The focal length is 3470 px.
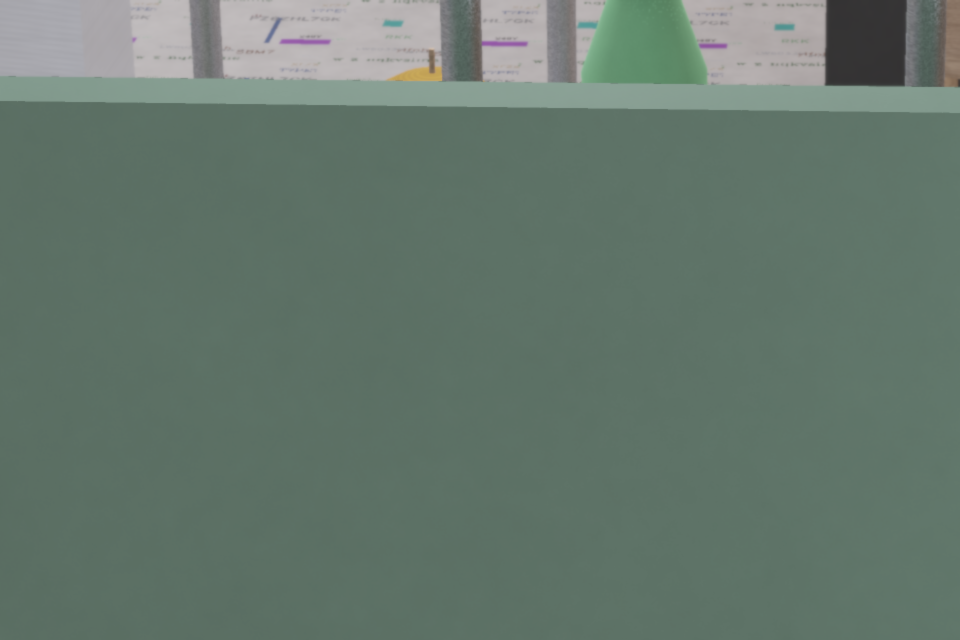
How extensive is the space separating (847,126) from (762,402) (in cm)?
7.7

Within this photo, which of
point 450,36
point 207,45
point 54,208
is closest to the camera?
point 54,208

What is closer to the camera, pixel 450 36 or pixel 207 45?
pixel 450 36

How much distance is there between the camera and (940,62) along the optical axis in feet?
3.75

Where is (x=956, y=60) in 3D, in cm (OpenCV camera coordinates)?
(44.8, -24.4, 326.1)

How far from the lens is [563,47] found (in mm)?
1530

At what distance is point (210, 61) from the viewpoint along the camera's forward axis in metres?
1.48

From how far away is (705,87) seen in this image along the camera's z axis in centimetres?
87.0

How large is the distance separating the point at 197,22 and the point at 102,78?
0.59m

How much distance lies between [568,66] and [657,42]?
0.28m

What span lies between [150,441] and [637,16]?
1.338 feet

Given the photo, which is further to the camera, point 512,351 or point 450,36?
point 450,36

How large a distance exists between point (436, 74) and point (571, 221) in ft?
1.80

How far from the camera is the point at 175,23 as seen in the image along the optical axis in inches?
195.38

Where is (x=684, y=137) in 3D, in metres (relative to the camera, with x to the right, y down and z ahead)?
(0.051, -0.045, 0.857)

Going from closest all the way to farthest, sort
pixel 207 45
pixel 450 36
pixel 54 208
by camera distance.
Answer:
pixel 54 208 → pixel 450 36 → pixel 207 45

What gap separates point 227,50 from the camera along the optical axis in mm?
4838

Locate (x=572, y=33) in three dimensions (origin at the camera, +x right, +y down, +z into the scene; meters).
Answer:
(0.041, -0.126, 1.530)

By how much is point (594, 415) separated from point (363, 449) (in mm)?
61

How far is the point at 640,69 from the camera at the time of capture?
1260 millimetres

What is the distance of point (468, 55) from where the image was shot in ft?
3.59

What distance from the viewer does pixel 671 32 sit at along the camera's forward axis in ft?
4.14
